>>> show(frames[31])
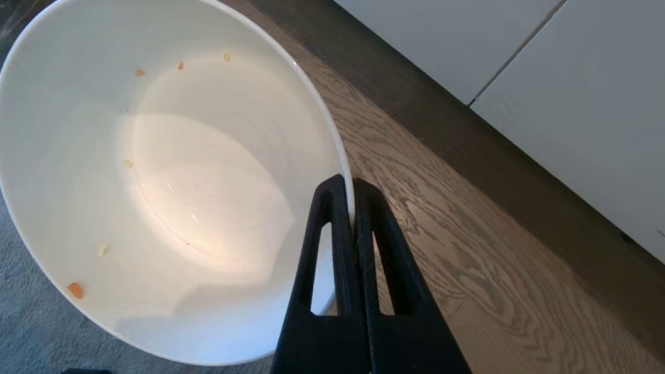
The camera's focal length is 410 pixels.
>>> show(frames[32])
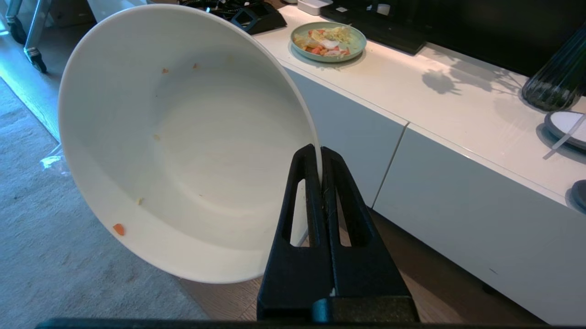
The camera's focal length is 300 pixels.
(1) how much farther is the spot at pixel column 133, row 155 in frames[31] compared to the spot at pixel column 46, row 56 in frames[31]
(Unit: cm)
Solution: roughly 4.0 cm
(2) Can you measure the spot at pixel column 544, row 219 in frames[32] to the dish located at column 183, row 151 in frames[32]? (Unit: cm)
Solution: roughly 61.9 cm
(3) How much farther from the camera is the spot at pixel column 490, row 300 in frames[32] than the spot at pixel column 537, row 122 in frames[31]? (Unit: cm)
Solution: 22.6 cm
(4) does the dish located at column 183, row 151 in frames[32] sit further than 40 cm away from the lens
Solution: no
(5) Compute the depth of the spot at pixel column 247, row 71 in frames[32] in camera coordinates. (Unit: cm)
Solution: roughly 15.1 cm
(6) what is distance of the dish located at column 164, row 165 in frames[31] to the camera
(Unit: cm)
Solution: roughly 17.8 cm
